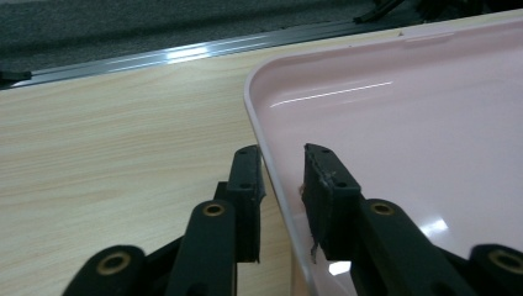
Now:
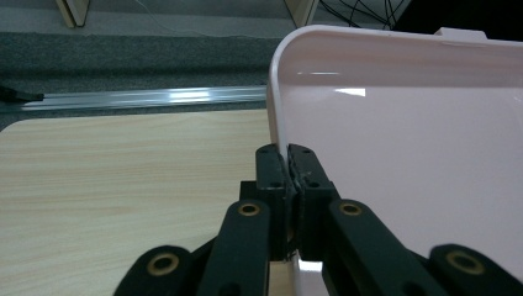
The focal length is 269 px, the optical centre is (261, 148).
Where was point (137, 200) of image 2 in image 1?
[124, 180]
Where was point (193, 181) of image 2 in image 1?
[190, 149]
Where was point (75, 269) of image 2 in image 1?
[59, 273]
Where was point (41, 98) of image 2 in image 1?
[29, 76]
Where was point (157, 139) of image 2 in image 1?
[139, 102]
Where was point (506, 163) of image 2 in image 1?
out of view
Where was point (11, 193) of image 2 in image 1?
out of view
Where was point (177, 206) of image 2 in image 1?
[174, 182]
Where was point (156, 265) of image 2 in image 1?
on the gripper
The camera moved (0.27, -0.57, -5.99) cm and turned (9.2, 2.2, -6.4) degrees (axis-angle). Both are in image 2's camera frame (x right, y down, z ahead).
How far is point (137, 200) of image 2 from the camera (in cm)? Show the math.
Match in image 1: (124, 180)
Lens distortion: small
Without the rotation = (124, 180) rotated by (-9.2, -2.2, 6.4) degrees = (101, 209)
Parallax in x = 101 - 137 = -36 px
Pixels from centre = 101 - 261 = -160 px
Depth = (focal length * move right - pixels from centre * move ahead) / parallax = (269 * 0.27 - (-160) * (-5.99)) / (-36) = (72.63 - 958.4) / (-36) = -885.77 / (-36) = 24.6 cm
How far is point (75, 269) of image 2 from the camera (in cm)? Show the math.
Match in image 1: (59, 273)
Lens distortion: small
Without the rotation = (59, 273) rotated by (-9.2, -2.2, 6.4) degrees = (6, 308)
Parallax in x = 6 - 75 = -69 px
Pixels from centre = 6 - 261 = -255 px
Depth = (focal length * move right - pixels from centre * move ahead) / parallax = (269 * 0.27 - (-255) * (-5.99)) / (-69) = (72.63 - 1527.45) / (-69) = -1454.82 / (-69) = 21.1 cm
